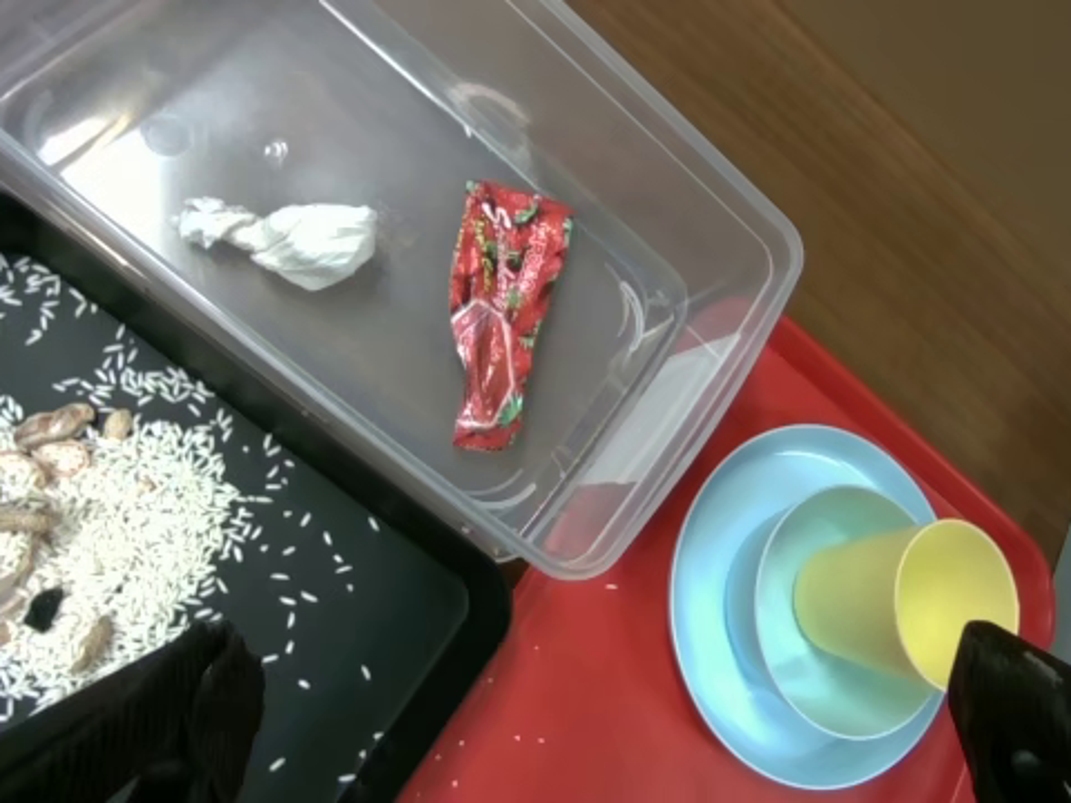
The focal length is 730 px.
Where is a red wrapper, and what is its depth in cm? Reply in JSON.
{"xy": [512, 242], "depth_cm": 36.1}
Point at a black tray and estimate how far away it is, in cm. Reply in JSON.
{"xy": [418, 623], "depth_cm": 31.9}
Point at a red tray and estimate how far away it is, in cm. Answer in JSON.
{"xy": [576, 726], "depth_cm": 33.6}
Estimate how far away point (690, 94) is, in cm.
44.6
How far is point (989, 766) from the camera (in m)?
0.086
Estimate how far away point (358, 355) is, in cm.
33.3
